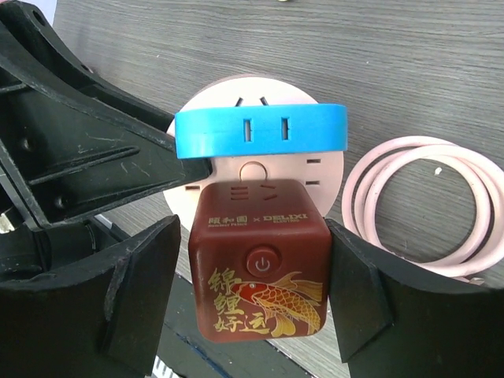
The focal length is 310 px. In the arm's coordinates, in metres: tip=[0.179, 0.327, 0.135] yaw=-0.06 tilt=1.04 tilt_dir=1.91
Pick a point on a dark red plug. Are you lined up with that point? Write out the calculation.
Dark red plug: at (260, 240)
Where the gripper would land, going straight down: (247, 225)
Gap right in the picture ≈ 0.026 m
Gap up in the picture ≈ -0.002 m
Picture right, in the arm's axes = (cos(yaw), sin(yaw)) = (cos(-0.06), sin(-0.06)) = (0.998, -0.060)
Picture up, in the arm's axes = (-sin(yaw), cos(yaw)) = (0.060, 0.998)
Move = gap right · picture right + gap up · picture up = 0.026 · (0.998, -0.060) + (-0.002) · (0.060, 0.998) = (0.026, -0.004) m
Goal = tip + move = (0.179, 0.327) + (0.026, -0.004) = (0.205, 0.323) m
Distance to move = √(0.026² + (-0.004)²) = 0.026 m
Lined up (within 0.02 m)? 0.026 ≥ 0.02, so no
